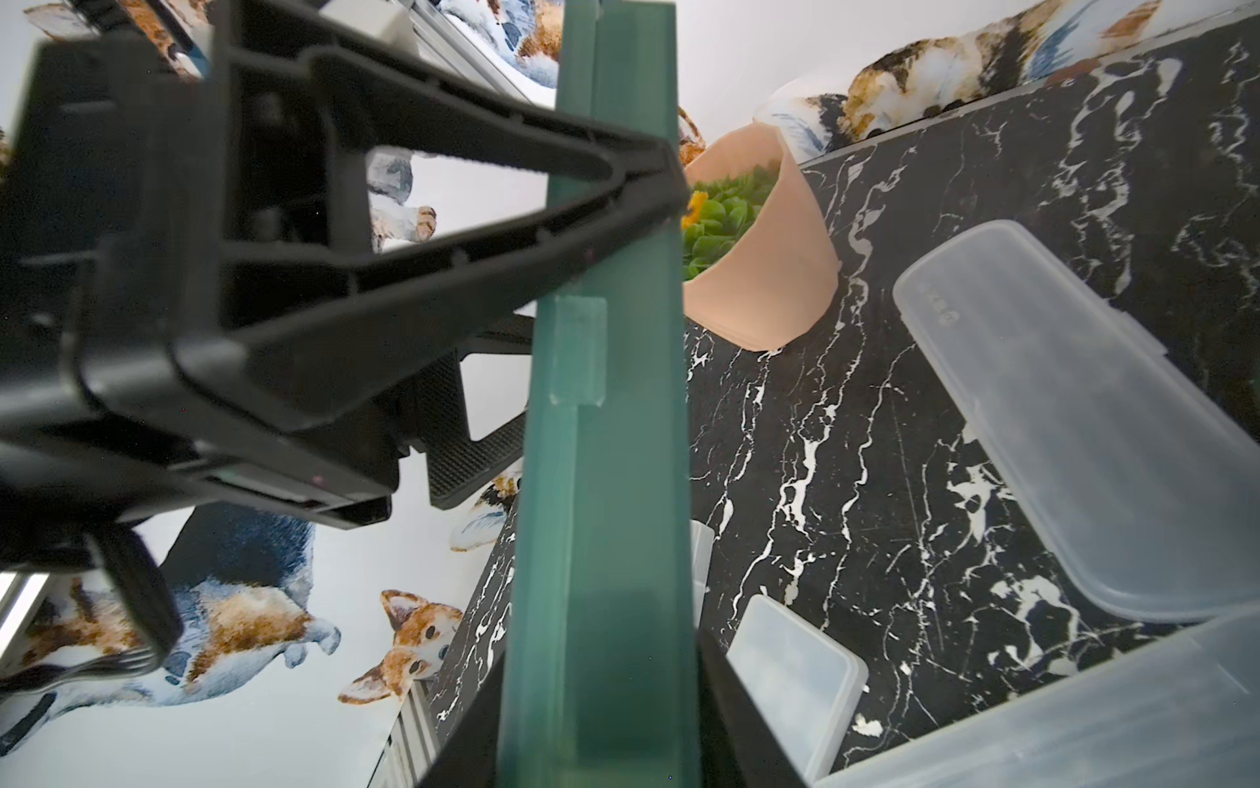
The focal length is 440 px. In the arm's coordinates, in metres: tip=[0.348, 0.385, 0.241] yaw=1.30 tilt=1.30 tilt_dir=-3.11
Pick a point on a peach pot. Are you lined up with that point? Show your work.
Peach pot: at (772, 273)
Spot straight below the gripper: (944, 735)
Offset right in the image: about 0.021 m, ignoring height (the point only appears left of the landing spot because of the viewpoint)
Offset up in the image: about 0.232 m
Image right, in the arm's axes = (cos(yaw), sin(yaw)) = (cos(1.30), sin(1.30)) = (0.267, 0.964)
Image up, in the arm's axes = (-sin(yaw), cos(yaw)) = (-0.964, 0.267)
Move = offset right * image right + offset up * image up = 0.021 * (0.267, 0.964) + 0.232 * (-0.964, 0.267) = (-0.218, 0.082) m
New position = tip + move = (0.348, 0.385) + (-0.218, 0.082) = (0.130, 0.467) m
Length of the move = sqrt((-0.218)^2 + 0.082^2) = 0.233 m
Lined up (within 0.02 m)? 0.233 >= 0.02, so no
